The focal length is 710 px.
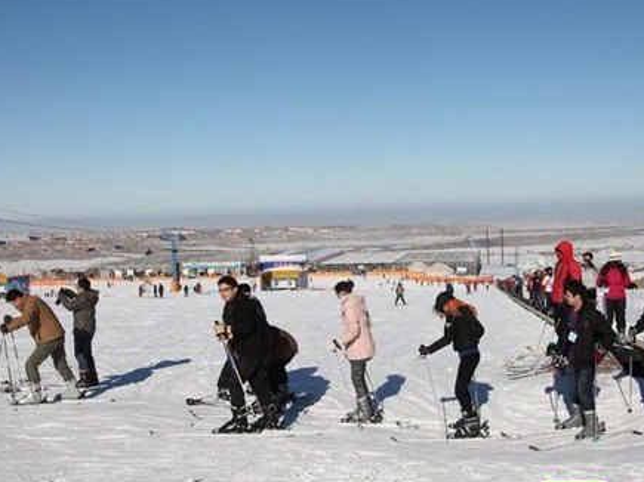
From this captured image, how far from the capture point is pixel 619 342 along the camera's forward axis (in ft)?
28.0

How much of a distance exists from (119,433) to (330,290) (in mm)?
36093

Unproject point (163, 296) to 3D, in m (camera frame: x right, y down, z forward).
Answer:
(-8.28, 2.91, 37.43)

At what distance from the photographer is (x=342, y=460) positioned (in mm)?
6113

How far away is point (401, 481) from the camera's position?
18.0 ft

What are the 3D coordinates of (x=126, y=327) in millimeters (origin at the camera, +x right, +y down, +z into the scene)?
(-5455, 2419, 20017)

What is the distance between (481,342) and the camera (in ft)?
49.7

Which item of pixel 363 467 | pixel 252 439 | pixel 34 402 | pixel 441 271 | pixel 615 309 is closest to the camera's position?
pixel 363 467

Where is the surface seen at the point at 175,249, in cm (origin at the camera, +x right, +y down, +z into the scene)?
(-1154, 64, 5626)

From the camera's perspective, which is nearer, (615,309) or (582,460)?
(582,460)

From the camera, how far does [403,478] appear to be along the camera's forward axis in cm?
556

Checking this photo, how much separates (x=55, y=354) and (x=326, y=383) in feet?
12.6

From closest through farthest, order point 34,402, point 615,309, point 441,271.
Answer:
point 34,402
point 615,309
point 441,271

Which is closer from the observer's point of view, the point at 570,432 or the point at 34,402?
the point at 570,432

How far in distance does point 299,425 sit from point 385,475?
95.6 inches

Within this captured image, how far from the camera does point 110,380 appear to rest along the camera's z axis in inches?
435

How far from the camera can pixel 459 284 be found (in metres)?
47.7

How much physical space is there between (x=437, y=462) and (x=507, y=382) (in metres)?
4.82

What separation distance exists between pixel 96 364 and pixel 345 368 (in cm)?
446

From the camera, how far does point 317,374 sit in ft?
37.2

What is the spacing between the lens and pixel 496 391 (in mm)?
10025

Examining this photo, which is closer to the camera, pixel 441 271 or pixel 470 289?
pixel 470 289

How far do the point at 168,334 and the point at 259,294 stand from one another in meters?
22.2
